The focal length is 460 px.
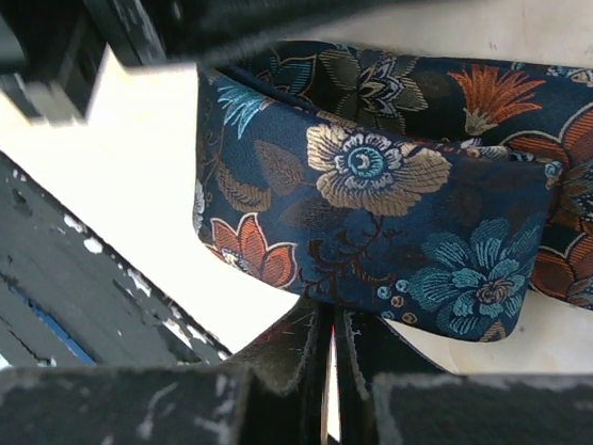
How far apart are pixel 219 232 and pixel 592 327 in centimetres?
9.7

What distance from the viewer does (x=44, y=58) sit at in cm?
8.4

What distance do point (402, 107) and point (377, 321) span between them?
55mm

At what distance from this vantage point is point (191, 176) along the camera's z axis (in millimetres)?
180

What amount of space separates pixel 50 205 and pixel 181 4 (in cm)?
17.0

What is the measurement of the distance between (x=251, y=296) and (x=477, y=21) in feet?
0.39

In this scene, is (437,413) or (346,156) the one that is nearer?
(437,413)

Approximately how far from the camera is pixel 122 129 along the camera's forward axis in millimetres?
196

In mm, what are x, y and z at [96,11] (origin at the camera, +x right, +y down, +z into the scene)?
(-37, -39, 89)

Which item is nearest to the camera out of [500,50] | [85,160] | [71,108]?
[71,108]

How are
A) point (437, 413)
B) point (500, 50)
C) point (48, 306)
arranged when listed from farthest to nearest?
point (48, 306)
point (500, 50)
point (437, 413)

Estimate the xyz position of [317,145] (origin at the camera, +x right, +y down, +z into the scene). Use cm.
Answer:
(0.4, -1.5, 9.1)

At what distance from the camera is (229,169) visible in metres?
0.10

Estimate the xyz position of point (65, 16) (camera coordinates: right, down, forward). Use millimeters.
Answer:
(-42, -38, 88)

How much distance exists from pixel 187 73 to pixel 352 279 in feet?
0.36

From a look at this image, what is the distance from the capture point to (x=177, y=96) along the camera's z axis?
175mm

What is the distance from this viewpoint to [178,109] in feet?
0.58

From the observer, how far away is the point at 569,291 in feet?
0.35

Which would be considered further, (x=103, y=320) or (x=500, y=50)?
(x=103, y=320)

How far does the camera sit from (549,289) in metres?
0.11

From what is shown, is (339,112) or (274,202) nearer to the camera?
(274,202)

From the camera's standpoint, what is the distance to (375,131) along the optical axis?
0.09 meters

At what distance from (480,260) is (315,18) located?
64 mm
